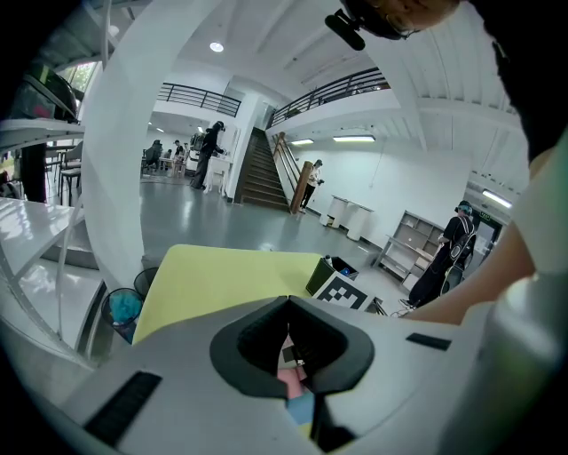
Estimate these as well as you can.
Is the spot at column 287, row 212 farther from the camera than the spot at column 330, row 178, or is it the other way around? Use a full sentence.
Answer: Given the spot at column 287, row 212 and the spot at column 330, row 178, the farther one from the lens is the spot at column 330, row 178.
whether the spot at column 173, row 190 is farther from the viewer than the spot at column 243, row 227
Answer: yes
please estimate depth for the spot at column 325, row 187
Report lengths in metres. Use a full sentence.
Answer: The spot at column 325, row 187 lies at roughly 3.91 meters from the camera.
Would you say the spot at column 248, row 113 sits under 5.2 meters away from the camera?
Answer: yes
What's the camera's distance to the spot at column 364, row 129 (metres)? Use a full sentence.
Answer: In camera coordinates, the spot at column 364, row 129 has a depth of 2.47 meters.
